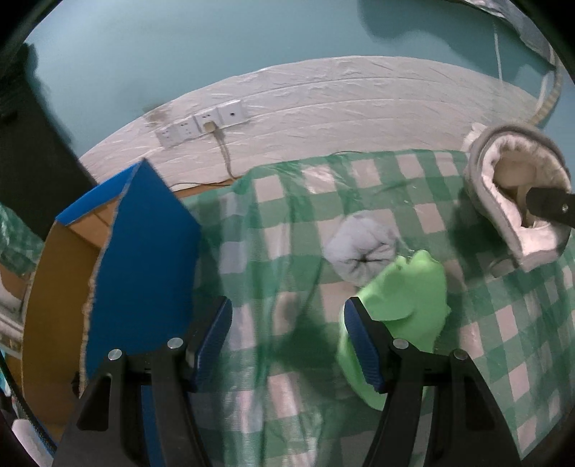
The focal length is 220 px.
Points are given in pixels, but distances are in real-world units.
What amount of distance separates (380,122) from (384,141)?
84 mm

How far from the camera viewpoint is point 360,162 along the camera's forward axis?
237 mm

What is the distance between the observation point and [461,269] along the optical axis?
0.171 meters

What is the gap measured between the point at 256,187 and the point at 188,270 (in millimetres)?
116

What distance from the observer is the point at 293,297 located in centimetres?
17.6

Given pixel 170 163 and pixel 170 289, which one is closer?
pixel 170 289

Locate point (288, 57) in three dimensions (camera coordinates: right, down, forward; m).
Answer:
(0.007, -0.506, 0.447)

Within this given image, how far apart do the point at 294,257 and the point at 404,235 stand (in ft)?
0.369

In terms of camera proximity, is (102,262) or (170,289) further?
(170,289)

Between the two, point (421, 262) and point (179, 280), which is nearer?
point (421, 262)

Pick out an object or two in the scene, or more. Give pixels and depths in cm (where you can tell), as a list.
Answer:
- rolled pale grey sock [363, 252]: 15.2 cm
- green cloth [406, 302]: 14.0 cm
- open cardboard box [61, 287]

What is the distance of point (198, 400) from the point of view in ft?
0.474

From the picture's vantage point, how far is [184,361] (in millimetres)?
65

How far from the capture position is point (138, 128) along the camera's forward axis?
59.0cm

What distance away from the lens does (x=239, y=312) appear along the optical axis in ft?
0.562

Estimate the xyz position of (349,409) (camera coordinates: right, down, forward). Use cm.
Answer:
(4.8, 12.6, 12.6)

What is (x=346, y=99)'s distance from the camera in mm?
556

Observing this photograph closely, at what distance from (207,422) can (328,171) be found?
28.0cm
